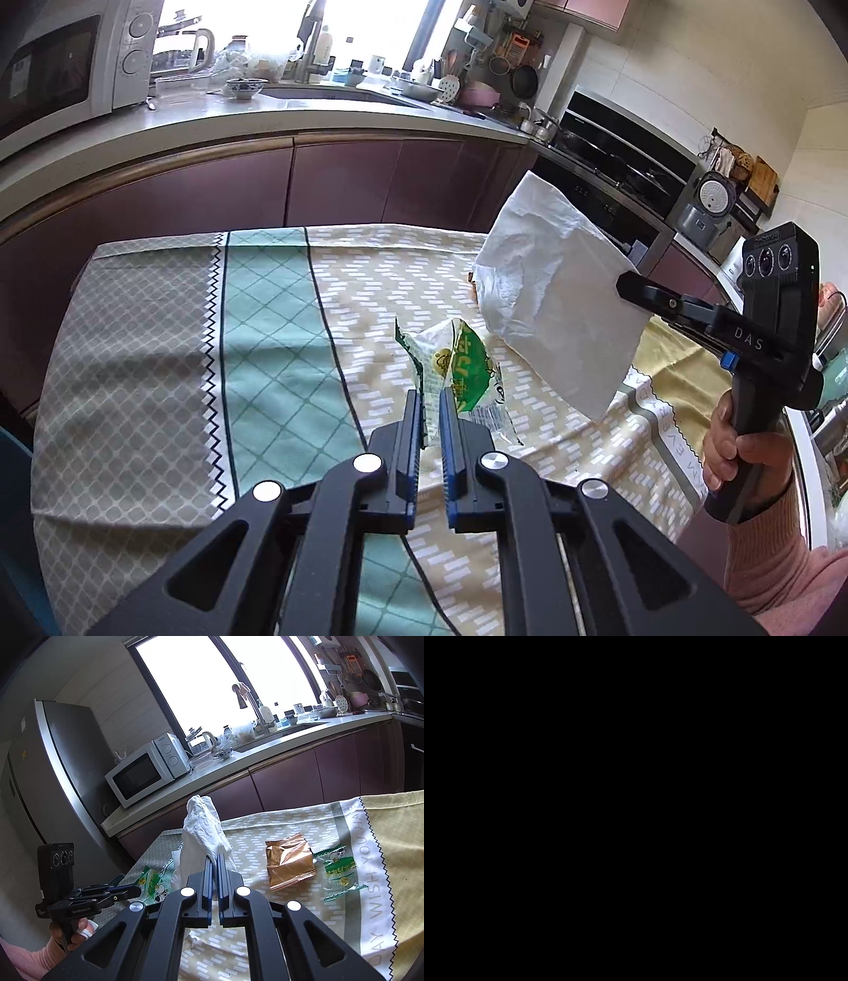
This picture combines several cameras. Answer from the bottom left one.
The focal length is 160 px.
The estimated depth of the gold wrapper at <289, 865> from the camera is 0.197 m.
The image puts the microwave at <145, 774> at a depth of 0.830 m.
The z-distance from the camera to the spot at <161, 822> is 0.721 m.
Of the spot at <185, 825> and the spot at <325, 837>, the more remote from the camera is the spot at <325, 837>.
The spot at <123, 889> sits 0.186 m from the camera.
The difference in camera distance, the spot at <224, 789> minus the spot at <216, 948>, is 0.523 m.
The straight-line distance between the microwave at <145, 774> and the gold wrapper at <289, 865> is 0.830 m.
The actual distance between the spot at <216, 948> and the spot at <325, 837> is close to 0.244 m.
